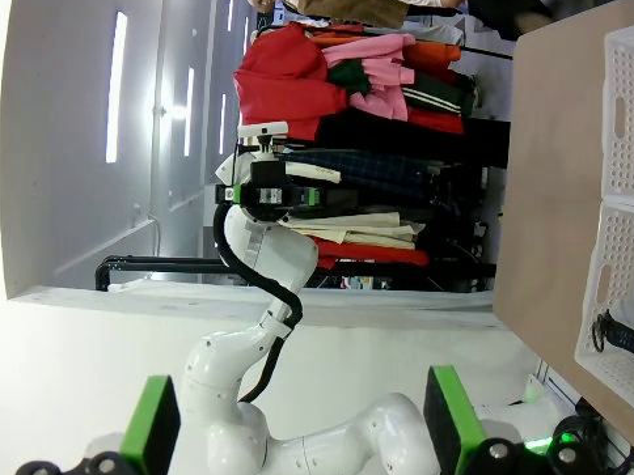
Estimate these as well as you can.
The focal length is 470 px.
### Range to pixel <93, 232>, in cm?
Approx. 278 cm.

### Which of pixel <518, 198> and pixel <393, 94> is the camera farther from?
Pixel <393, 94>.

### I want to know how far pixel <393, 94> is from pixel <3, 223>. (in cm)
Approx. 172 cm.

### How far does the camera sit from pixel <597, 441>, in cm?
Approx. 71 cm.

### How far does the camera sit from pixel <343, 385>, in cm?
Approx. 192 cm.

